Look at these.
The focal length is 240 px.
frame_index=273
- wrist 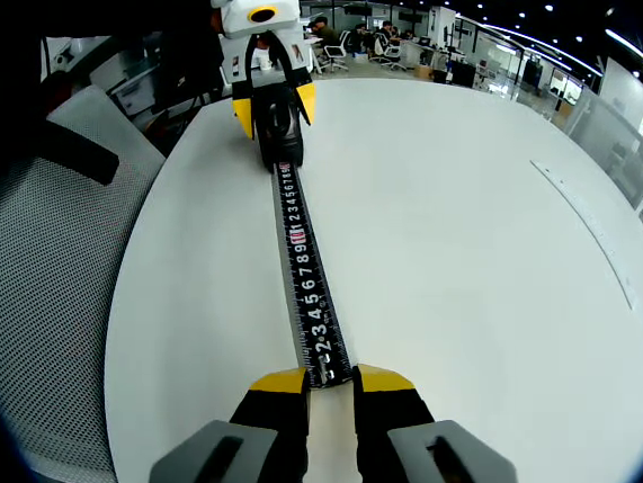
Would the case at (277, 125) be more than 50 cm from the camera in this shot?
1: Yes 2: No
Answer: 2
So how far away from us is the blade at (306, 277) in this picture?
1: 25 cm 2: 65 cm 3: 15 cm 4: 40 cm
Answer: 3
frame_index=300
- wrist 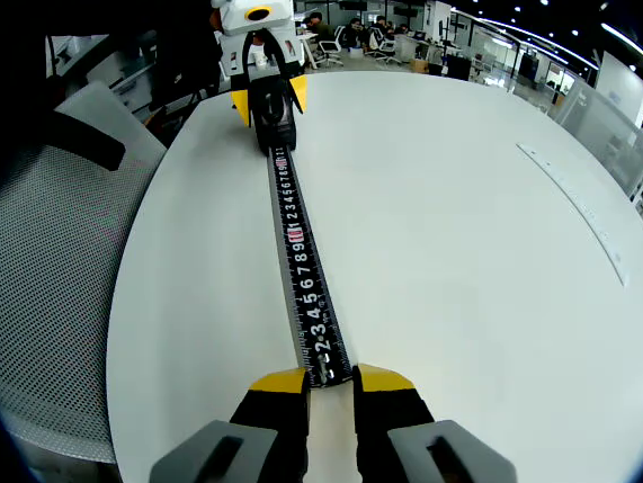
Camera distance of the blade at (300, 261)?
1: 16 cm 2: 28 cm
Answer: 1
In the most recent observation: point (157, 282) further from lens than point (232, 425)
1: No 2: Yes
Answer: 2
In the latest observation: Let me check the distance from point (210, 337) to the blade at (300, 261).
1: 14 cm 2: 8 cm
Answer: 2
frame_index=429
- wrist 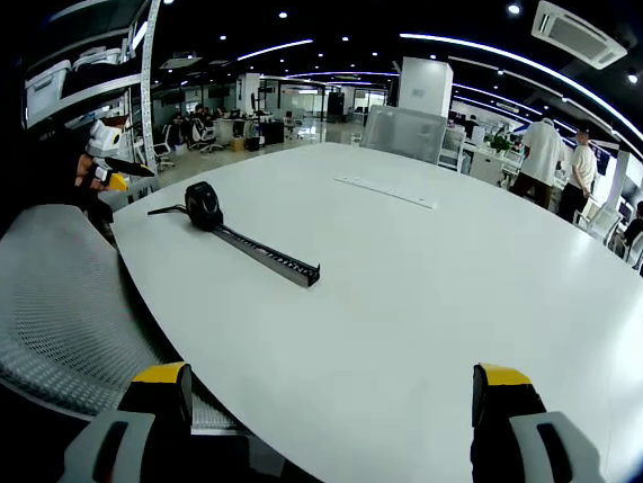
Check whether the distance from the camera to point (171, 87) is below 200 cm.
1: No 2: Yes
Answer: 1
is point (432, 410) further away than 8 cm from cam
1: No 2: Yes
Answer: 2
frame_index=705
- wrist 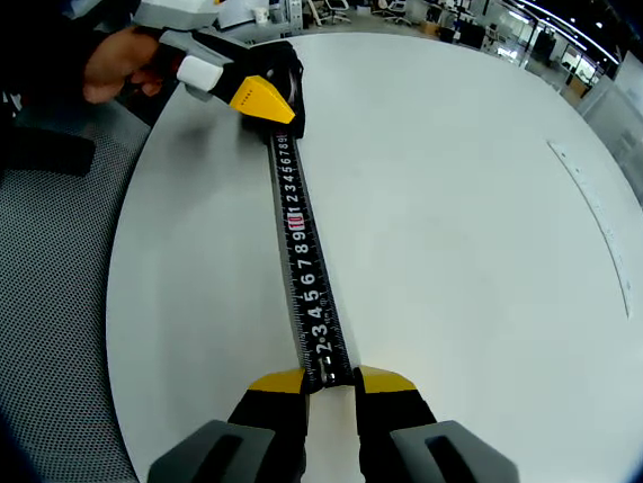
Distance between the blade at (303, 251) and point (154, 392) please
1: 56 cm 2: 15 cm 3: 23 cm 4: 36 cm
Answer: 2
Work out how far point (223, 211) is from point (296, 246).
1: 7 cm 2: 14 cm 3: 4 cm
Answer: 1
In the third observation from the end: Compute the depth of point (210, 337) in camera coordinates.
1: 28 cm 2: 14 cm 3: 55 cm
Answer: 2
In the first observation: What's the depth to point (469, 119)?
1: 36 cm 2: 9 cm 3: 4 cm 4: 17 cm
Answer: 1
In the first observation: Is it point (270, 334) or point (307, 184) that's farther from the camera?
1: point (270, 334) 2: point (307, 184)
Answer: 2
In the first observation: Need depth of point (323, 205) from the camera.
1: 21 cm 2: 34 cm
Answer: 1
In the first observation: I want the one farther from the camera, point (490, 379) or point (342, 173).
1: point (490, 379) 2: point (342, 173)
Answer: 2
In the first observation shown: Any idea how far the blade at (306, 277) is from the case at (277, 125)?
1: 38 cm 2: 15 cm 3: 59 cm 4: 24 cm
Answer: 2
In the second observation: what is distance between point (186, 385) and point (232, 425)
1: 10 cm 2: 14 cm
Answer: 1
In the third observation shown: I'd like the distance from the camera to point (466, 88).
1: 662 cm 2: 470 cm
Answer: 2
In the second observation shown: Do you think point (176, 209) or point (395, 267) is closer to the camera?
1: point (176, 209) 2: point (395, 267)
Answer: 2
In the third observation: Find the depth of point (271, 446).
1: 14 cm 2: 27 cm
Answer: 1
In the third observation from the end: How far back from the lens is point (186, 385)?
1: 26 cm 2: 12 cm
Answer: 2
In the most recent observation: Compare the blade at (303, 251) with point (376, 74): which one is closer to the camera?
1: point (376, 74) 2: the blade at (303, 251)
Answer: 2
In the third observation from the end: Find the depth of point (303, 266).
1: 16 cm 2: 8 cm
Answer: 1
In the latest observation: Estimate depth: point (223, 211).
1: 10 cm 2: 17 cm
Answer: 2
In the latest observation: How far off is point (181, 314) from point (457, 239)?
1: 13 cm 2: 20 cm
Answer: 2
